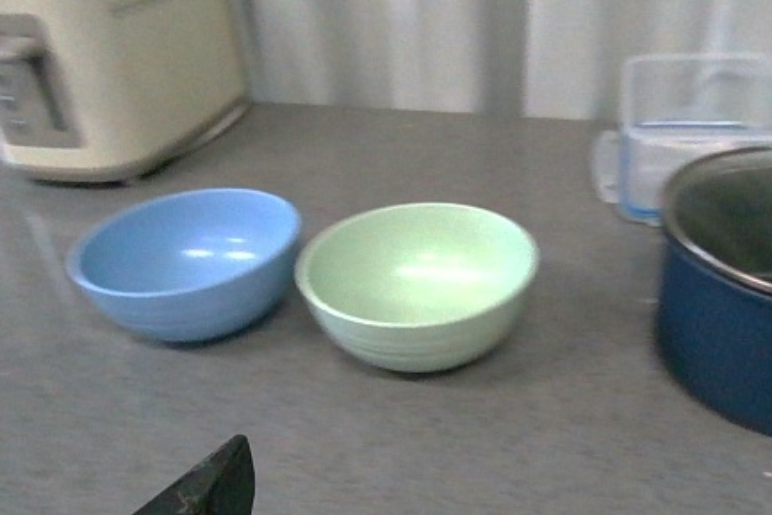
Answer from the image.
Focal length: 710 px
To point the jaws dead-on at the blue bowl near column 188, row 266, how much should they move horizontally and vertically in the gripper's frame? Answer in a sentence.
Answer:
To line the gripper up with the blue bowl near column 188, row 266 in its own frame, it should move 20.2 centimeters left and 15.4 centimeters down.
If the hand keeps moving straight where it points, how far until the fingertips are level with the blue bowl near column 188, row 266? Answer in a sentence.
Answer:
Moving straight along its axis, the tool tip reaches the level of the blue bowl near column 188, row 266 after 35.2 centimeters.
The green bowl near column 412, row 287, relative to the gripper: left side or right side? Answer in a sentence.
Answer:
With the gripper as reference, the green bowl near column 412, row 287 sits to the left.
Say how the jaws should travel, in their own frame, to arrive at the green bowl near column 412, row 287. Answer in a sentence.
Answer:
The TCP reaches the green bowl near column 412, row 287 after a tool-frame translation of 4.7 centimeters left, 15.2 centimeters down and 32.0 centimeters forward.
